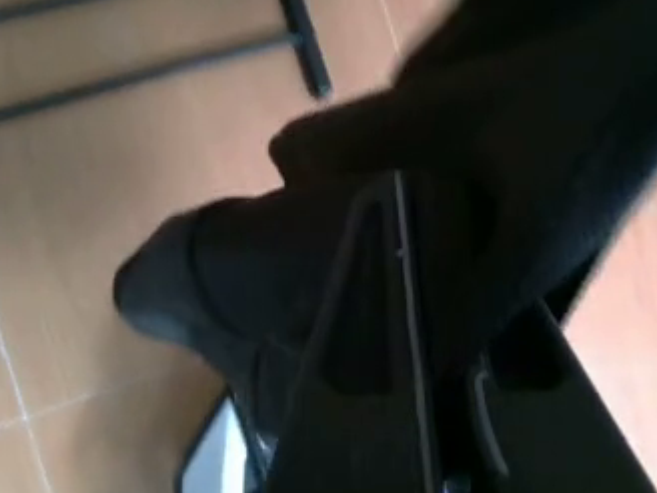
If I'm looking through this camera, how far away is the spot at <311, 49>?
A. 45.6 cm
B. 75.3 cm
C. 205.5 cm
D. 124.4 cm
D
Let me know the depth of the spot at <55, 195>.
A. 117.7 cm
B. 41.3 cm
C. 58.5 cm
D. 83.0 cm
A
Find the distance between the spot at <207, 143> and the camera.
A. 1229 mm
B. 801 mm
A
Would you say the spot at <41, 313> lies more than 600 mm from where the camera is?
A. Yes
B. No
A
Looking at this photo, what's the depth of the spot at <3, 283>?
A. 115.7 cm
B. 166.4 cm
A
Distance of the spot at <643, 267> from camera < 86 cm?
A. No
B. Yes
A
